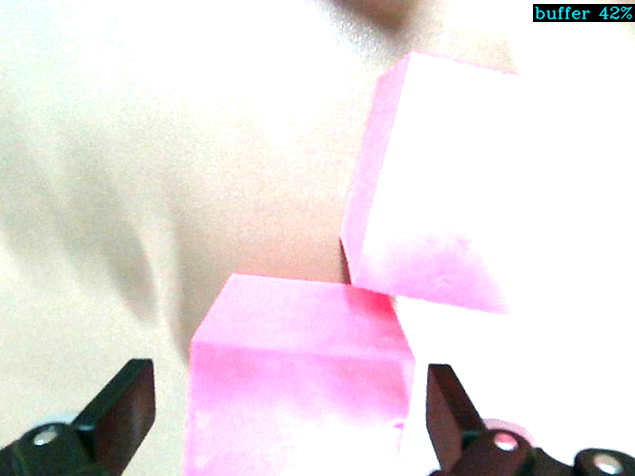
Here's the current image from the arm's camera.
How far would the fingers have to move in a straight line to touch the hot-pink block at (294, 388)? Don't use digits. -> Forty-five millimetres
